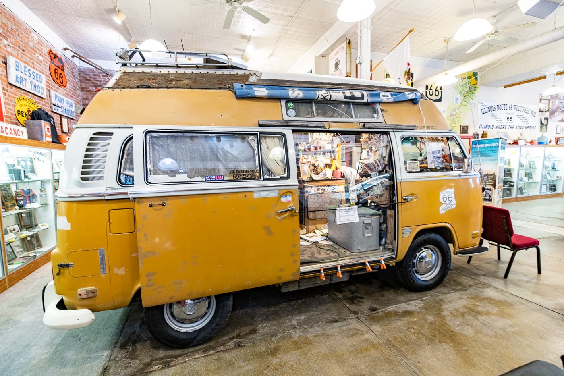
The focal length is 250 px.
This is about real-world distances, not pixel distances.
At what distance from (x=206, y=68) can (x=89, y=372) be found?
10.9 feet

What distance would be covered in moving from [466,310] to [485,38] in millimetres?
8152

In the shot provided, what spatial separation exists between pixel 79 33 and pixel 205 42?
11.2 feet

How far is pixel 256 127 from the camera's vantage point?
107 inches

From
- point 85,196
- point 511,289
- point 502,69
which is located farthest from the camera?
point 502,69

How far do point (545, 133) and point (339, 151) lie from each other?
1275 centimetres

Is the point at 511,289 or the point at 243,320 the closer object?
the point at 243,320

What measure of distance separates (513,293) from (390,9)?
6854 millimetres

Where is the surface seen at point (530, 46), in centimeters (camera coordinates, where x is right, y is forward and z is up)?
(699, 705, 397)

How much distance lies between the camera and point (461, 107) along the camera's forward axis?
9.95 metres

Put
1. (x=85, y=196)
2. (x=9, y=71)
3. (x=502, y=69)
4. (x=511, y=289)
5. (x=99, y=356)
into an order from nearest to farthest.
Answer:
1. (x=85, y=196)
2. (x=99, y=356)
3. (x=511, y=289)
4. (x=9, y=71)
5. (x=502, y=69)

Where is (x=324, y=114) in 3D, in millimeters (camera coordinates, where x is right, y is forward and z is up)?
(518, 3062, 894)

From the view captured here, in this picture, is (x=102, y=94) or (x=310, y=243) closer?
(x=102, y=94)

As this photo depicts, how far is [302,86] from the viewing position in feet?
10.00

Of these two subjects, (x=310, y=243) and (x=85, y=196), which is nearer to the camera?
(x=85, y=196)

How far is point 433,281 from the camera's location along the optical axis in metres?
3.74

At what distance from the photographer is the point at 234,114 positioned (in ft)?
8.78

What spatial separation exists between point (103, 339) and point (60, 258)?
1.24 meters

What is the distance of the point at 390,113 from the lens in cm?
336

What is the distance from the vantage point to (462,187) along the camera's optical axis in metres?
3.62

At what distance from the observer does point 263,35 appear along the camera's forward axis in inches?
301

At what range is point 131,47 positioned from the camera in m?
6.73

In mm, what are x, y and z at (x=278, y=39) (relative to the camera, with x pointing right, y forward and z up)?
(-109, 7984, 4714)
